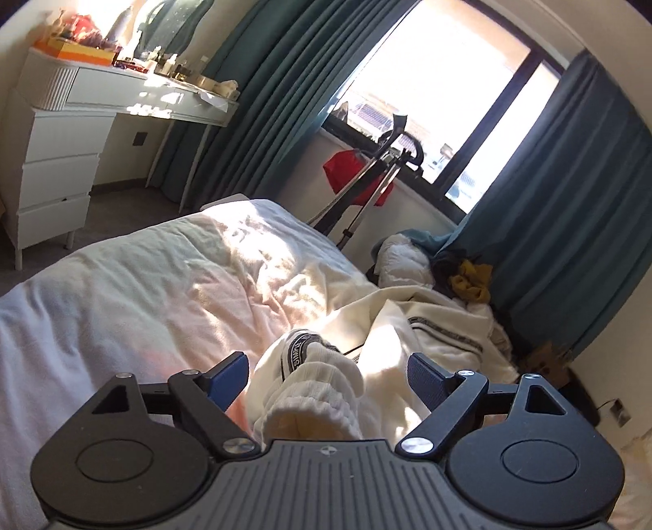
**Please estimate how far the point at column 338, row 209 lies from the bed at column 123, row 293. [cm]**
83.5

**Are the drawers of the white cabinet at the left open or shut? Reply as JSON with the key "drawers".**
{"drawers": "shut"}

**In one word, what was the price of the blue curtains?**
Unknown

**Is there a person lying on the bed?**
No, nobody is lying on the bed.

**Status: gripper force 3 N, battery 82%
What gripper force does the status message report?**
The reported gripper force is 3 N.

